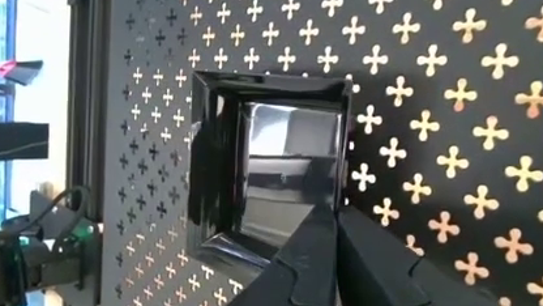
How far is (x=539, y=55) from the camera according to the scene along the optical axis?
0.284ft

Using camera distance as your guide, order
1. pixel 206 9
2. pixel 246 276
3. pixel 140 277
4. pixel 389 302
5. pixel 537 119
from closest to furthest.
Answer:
pixel 389 302
pixel 537 119
pixel 246 276
pixel 206 9
pixel 140 277

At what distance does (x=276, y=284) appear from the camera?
2.56 inches

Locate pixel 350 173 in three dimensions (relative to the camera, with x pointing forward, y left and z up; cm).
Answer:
(12.0, -2.3, -0.6)

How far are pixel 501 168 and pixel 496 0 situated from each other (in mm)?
38

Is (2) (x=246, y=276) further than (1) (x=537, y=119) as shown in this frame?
Yes

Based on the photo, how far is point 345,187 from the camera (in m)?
0.118

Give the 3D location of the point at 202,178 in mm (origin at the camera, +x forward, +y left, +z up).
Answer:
(146, 23, -9)

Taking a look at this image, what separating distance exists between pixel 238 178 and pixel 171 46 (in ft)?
0.221

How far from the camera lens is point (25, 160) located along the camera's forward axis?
926mm

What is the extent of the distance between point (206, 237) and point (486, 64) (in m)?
0.105

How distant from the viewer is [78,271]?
1.785 feet

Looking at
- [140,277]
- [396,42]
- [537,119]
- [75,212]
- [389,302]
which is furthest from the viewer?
[75,212]

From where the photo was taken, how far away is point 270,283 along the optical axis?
66 mm

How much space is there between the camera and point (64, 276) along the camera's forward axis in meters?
0.532

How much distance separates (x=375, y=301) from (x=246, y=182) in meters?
0.086

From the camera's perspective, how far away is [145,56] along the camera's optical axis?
0.192m

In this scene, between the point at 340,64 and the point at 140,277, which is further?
the point at 140,277

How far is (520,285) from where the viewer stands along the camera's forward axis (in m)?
0.091

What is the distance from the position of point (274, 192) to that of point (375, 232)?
59 millimetres

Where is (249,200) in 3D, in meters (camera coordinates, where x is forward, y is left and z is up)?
(0.149, 0.007, -0.017)

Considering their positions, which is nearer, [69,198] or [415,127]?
[415,127]

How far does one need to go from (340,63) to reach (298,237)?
5.9 centimetres
